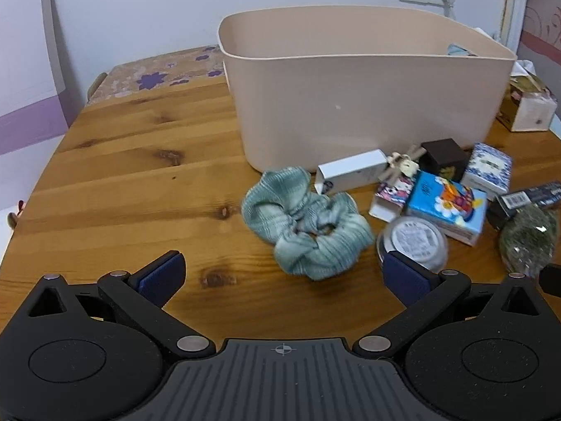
Does the green scrunchie have a width larger than 4 centimetres?
[1] No
[2] Yes
Answer: [2] Yes
How far off is the beige bin from whoever took this picture?
[1] 21.0 centimetres
[2] 11.0 centimetres
Answer: [1] 21.0 centimetres
Camera distance of the blue cartoon box @ [453, 206]?
[1] 45.9 centimetres
[2] 21.7 centimetres
[3] 205.5 centimetres
[4] 97.2 centimetres
Answer: [2] 21.7 centimetres
distance camera the green scrunchie
[1] 46.3 centimetres
[2] 21.1 centimetres
[3] 9.6 centimetres
[4] 4.4 centimetres
Answer: [2] 21.1 centimetres
